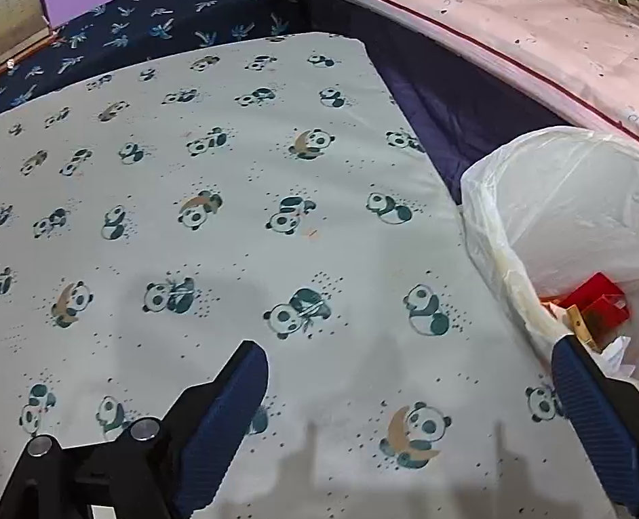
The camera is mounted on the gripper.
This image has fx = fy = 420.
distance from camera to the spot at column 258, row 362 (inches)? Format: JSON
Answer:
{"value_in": 4.5}
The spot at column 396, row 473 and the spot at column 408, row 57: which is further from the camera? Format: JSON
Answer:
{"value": "spot at column 408, row 57"}
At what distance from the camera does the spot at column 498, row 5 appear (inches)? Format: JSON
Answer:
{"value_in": 17.3}
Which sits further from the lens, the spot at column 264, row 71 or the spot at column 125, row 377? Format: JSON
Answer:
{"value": "spot at column 264, row 71"}
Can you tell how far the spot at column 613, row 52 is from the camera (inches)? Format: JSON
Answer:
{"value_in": 14.8}
